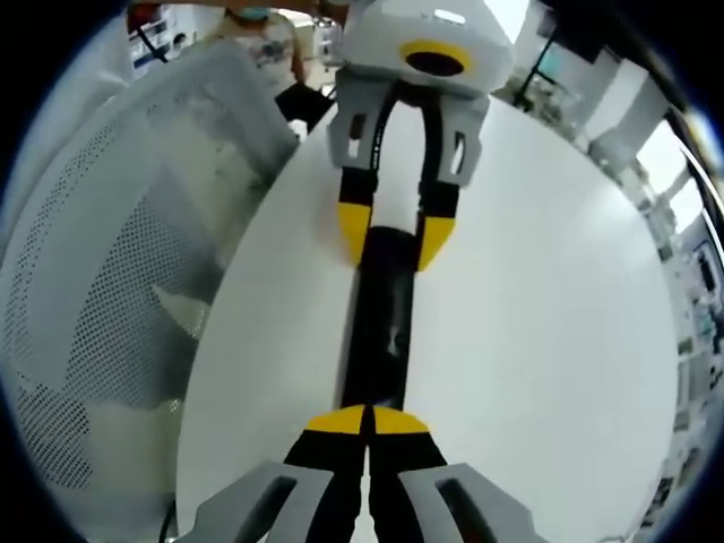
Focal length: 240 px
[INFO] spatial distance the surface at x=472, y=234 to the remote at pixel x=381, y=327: 0.129 m.
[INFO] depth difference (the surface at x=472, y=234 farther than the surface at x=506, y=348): 0.038 m.
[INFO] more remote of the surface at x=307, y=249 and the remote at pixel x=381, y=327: The surface at x=307, y=249.
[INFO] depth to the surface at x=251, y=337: 0.149 m.
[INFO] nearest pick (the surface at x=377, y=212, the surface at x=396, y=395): The surface at x=396, y=395.
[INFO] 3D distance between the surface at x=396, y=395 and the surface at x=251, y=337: 0.102 m.
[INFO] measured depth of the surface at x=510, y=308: 0.179 m.
